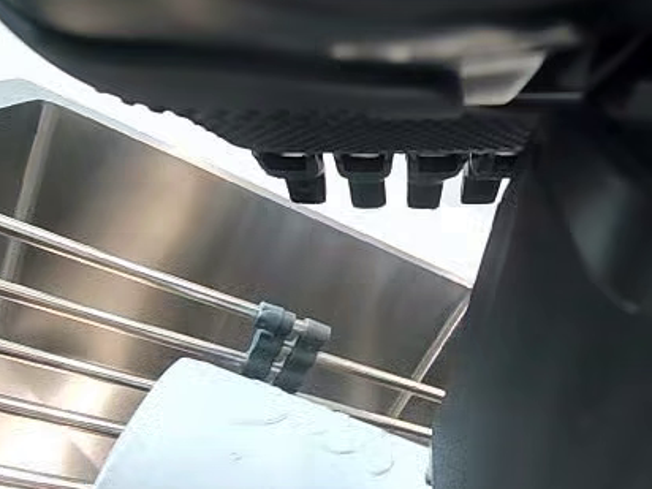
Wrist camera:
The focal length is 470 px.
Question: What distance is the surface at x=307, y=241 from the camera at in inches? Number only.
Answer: 15.0

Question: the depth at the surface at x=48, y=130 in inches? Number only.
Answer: 13.5

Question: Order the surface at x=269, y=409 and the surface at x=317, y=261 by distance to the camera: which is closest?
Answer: surface at x=269, y=409

